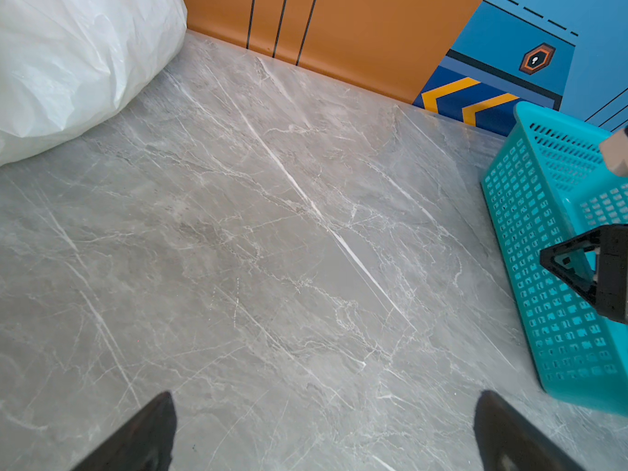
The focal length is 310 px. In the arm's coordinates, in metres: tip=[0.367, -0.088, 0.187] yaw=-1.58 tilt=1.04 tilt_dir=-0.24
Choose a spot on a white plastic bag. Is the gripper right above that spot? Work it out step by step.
White plastic bag: at (33, 46)
Where the gripper would land: (247, 419)
Offset right in the picture ≈ -0.176 m
Offset up in the picture ≈ 0.194 m
Picture right, in the arm's axes = (cos(yaw), sin(yaw)) = (cos(-1.58), sin(-1.58)) = (-0.009, -1.000)
Picture up, in the arm's axes = (-sin(yaw), cos(yaw)) = (1.000, -0.009)
Move = offset right × picture right + offset up × picture up = -0.176 × (-0.009, -1.000) + 0.194 × (1.000, -0.009) = (0.196, 0.174) m
Goal = tip + move = (0.367, -0.088) + (0.196, 0.174) = (0.563, 0.086) m
Distance to move = √(0.196² + 0.174²) = 0.262 m
Lined up (within 0.02 m)? 0.262 ≥ 0.02, so no
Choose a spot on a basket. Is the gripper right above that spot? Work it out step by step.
Basket: at (548, 199)
Where the gripper would land: (247, 419)
Offset right in the picture ≈ 0.283 m
Offset up in the picture ≈ 0.196 m
Picture right, in the arm's axes = (cos(yaw), sin(yaw)) = (cos(-1.58), sin(-1.58)) = (-0.009, -1.000)
Picture up, in the arm's axes = (-sin(yaw), cos(yaw)) = (1.000, -0.009)
Move = offset right × picture right + offset up × picture up = 0.283 × (-0.009, -1.000) + 0.196 × (1.000, -0.009) = (0.193, -0.285) m
Goal = tip + move = (0.367, -0.088) + (0.193, -0.285) = (0.560, -0.373) m
Distance to move = √(0.193² + (-0.285)²) = 0.344 m
Lined up (within 0.02 m)? 0.344 ≥ 0.02, so no
